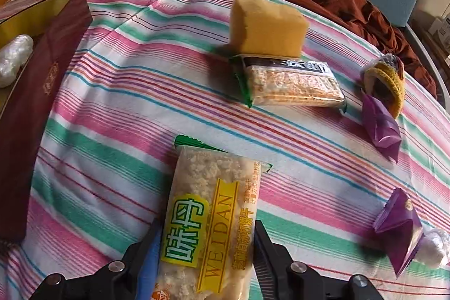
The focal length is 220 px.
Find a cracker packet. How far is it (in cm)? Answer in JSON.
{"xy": [202, 285], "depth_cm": 9.5}
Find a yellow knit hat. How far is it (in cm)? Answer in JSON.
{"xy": [383, 77], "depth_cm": 16.0}
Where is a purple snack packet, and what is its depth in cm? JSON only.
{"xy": [383, 131], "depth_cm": 14.1}
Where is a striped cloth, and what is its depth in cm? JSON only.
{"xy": [149, 75], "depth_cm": 16.8}
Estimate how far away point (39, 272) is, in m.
0.10
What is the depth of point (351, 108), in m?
0.18
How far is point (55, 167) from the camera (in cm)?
13.4
